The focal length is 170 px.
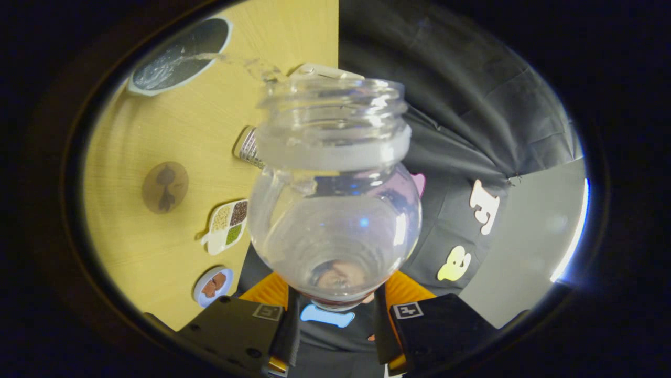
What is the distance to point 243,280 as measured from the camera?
62.5 cm

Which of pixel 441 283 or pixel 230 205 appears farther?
pixel 441 283

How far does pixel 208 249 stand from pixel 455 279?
1.190 metres

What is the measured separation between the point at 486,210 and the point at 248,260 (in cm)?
138.0

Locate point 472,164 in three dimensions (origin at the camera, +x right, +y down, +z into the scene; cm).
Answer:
(81.6, -22.1, 81.9)

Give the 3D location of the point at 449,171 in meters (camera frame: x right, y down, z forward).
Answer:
(0.594, -0.151, 0.791)

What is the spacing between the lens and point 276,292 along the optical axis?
8.5 centimetres

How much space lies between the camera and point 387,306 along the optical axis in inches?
2.86

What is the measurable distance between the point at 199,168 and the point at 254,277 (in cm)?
65.6

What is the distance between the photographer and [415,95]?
66.4 centimetres

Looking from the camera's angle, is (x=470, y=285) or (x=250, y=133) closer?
(x=250, y=133)

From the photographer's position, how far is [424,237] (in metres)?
0.736

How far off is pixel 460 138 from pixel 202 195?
3.942ft

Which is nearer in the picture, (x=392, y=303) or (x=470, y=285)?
(x=392, y=303)

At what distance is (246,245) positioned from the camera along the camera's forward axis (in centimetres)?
52.8

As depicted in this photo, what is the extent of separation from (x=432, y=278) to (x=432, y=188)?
55.5cm

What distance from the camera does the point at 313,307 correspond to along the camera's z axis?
0.666 meters

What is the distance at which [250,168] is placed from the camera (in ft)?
1.234

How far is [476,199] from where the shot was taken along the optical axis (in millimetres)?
801

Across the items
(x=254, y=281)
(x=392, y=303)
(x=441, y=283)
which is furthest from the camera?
(x=441, y=283)

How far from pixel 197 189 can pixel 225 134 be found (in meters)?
0.126

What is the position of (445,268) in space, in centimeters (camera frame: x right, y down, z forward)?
(58.2, 45.8, 74.2)

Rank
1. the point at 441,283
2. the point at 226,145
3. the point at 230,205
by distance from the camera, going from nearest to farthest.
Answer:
the point at 226,145, the point at 230,205, the point at 441,283
